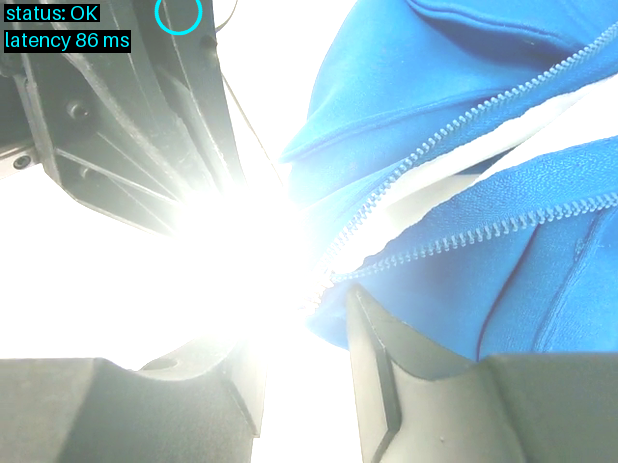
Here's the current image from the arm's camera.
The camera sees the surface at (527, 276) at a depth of 14.4 centimetres.
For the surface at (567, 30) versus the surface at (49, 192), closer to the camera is the surface at (567, 30).
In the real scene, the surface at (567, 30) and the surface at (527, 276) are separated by 11.2 centimetres, point to point.
